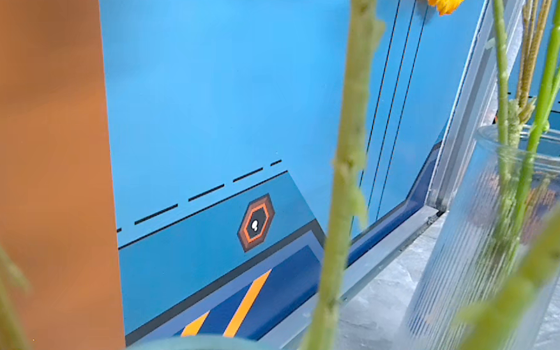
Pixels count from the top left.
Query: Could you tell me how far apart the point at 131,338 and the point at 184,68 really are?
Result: approximately 16.7 cm
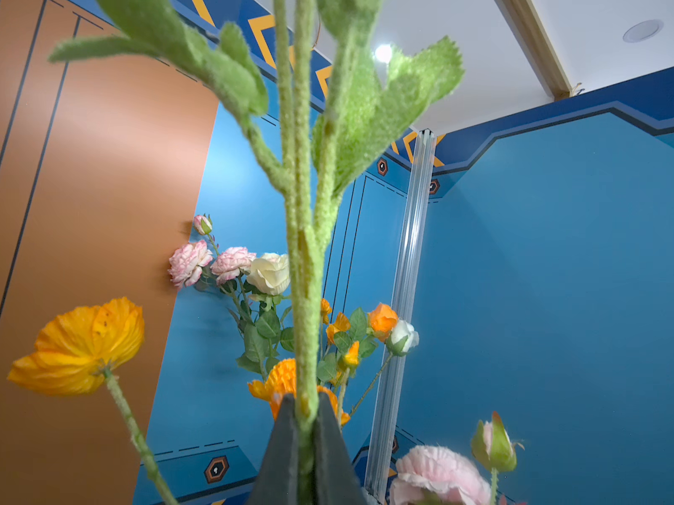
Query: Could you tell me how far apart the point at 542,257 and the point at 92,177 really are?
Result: approximately 82.2 cm
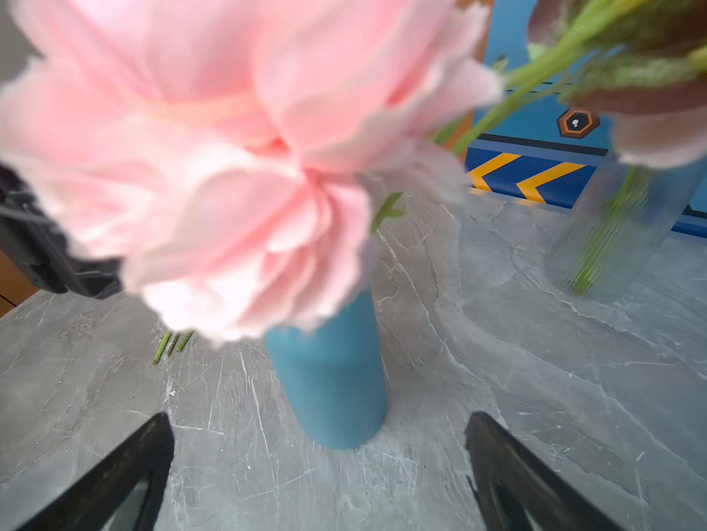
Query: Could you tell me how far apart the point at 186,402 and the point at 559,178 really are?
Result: approximately 61.8 cm
